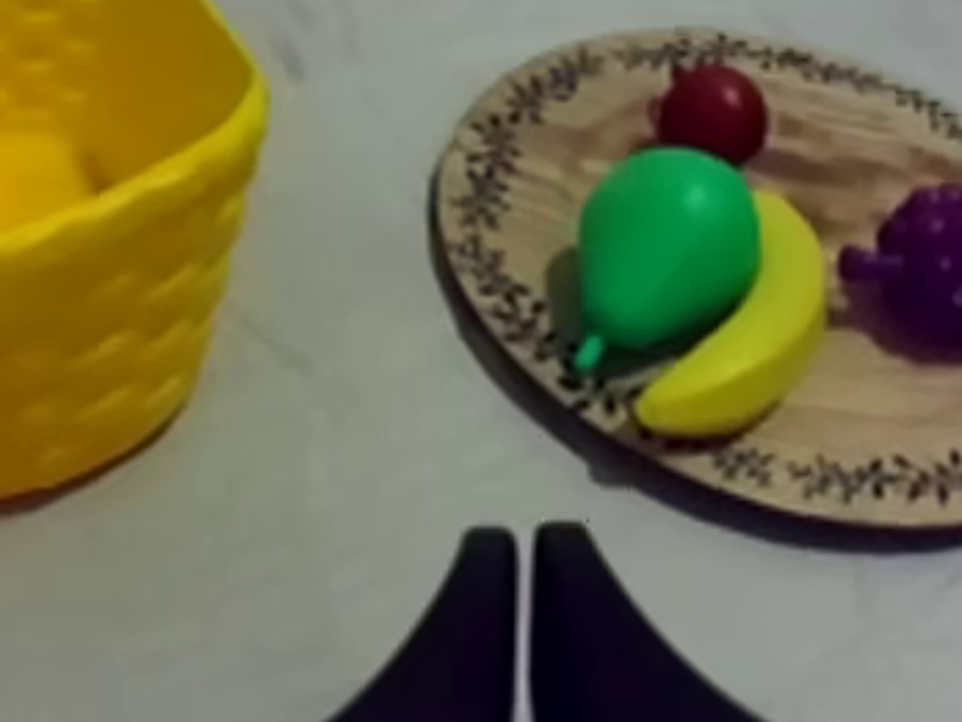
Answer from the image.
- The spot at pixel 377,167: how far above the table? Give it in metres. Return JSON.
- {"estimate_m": 0.000}
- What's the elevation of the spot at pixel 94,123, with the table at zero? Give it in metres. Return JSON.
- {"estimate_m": 0.016}
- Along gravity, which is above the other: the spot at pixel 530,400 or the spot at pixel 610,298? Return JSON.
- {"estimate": "spot at pixel 610,298"}
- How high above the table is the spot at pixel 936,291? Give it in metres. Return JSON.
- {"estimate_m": 0.032}
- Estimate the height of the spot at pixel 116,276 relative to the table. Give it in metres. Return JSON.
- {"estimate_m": 0.088}
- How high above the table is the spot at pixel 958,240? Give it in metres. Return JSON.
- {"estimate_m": 0.048}
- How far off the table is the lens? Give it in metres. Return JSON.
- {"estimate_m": 0.281}
